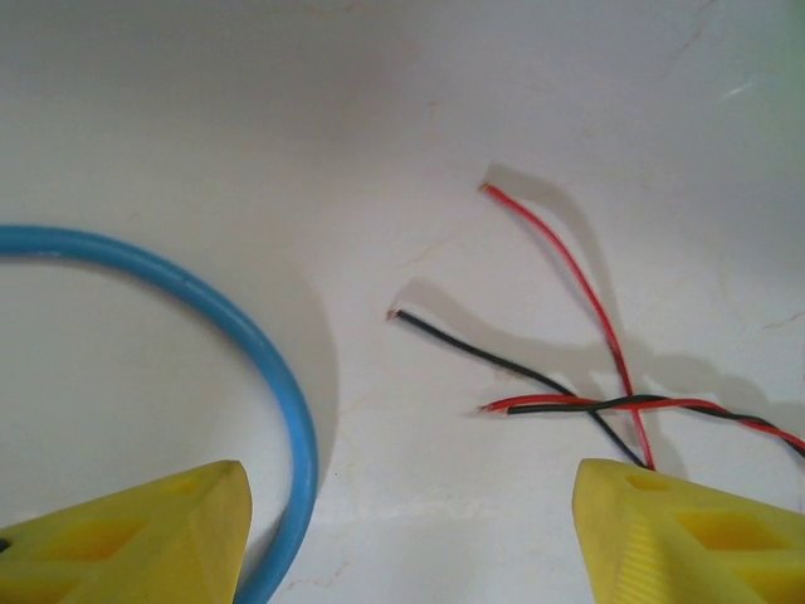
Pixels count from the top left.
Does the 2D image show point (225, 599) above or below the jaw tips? below
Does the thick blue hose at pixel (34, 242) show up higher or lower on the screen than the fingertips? higher
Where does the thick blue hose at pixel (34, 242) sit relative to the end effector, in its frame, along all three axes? 0.103 m to the left, 0.028 m up, 0.058 m forward
